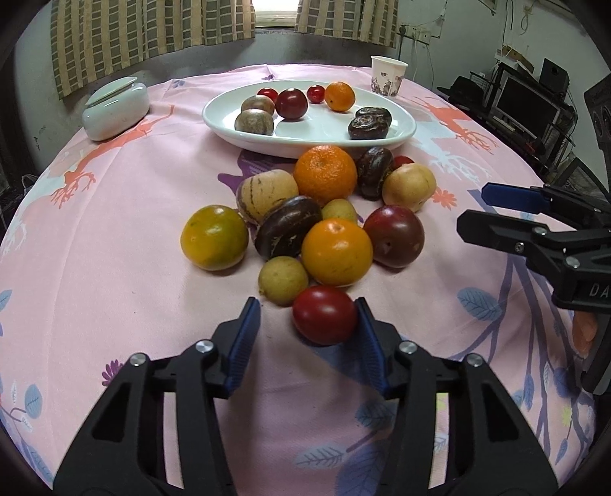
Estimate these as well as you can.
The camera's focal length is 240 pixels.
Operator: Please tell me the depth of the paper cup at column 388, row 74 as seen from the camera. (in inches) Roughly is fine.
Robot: 13 inches.
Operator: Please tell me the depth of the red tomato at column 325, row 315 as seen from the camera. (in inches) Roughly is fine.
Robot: 4 inches.
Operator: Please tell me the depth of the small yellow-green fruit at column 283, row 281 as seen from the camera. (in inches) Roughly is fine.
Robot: 5 inches.
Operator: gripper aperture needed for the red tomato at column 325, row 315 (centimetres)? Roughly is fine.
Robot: 3 centimetres.
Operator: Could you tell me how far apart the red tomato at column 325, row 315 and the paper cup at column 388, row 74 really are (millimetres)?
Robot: 434 millimetres.
